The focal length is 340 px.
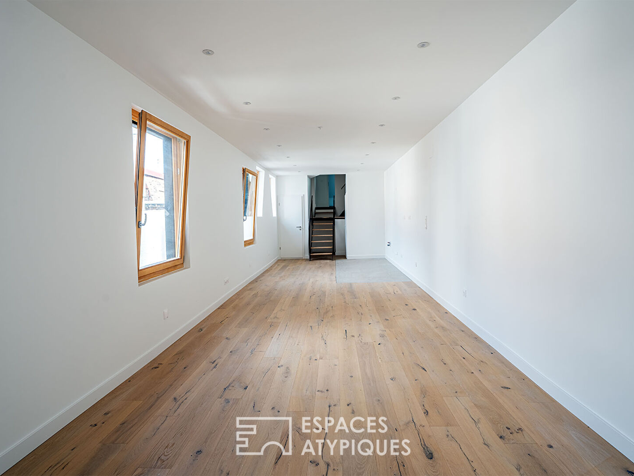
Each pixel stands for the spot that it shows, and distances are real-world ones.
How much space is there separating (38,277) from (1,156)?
0.70 m

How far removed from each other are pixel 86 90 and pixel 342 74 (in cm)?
201

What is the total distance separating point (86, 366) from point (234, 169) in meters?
4.14

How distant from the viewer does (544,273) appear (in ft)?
7.98

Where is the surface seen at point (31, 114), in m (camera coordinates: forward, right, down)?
(2.00, -1.66, -0.72)

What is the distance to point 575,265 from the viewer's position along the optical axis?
2.12m

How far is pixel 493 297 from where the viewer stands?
3240 mm

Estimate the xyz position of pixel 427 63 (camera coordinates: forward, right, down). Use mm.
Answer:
(2835, 933, -1471)

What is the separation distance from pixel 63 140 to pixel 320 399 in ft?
8.04

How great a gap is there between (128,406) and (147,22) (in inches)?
102

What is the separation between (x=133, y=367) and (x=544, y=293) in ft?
10.9

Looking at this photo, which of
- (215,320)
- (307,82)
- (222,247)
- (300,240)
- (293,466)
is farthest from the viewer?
(300,240)

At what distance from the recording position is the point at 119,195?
2.79 meters

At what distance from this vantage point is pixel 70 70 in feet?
7.56

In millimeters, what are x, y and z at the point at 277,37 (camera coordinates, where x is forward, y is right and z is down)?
(2430, -284, -1436)

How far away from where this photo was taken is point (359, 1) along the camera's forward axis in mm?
2026

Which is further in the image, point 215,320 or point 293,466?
point 215,320

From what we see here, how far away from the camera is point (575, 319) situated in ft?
7.01

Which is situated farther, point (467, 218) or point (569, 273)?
point (467, 218)

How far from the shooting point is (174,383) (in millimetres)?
2715

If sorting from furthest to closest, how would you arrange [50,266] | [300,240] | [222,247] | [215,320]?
[300,240]
[222,247]
[215,320]
[50,266]

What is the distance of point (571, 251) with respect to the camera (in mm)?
2149

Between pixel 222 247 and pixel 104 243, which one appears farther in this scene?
pixel 222 247
